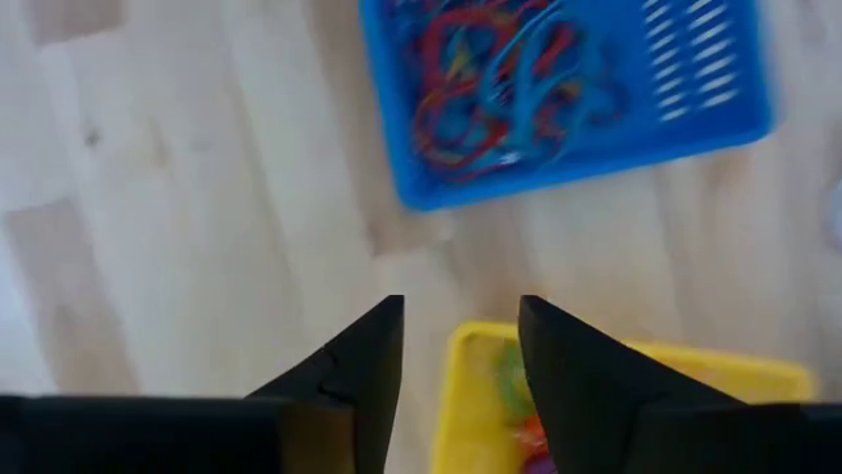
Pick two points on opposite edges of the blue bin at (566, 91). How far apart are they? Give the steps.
Actual span ≈ 15.2 cm
Opposite edges: (380, 107), (761, 52)
Span in the image = √((761 − 380)² + (107 − 52)²) = 385 px
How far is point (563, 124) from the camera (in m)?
0.21
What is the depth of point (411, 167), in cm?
17.7
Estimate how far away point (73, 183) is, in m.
0.21
